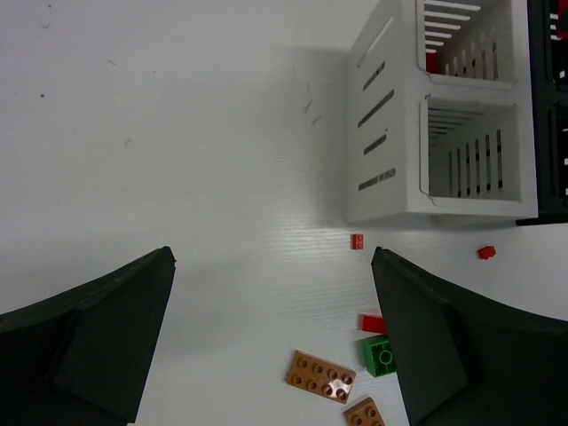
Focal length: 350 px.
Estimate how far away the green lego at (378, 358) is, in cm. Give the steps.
True size ≈ 3.7 cm
Opposite edges: (373, 337), (383, 374)
Apparent size = √((383 - 373)² + (374 - 337)²) = 38 px
Depth = focal length · true size / apparent size = 350 · 3.7 / 38 = 34.1 cm
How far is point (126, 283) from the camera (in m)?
0.106
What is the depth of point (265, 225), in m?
0.352
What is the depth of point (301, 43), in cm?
37.8
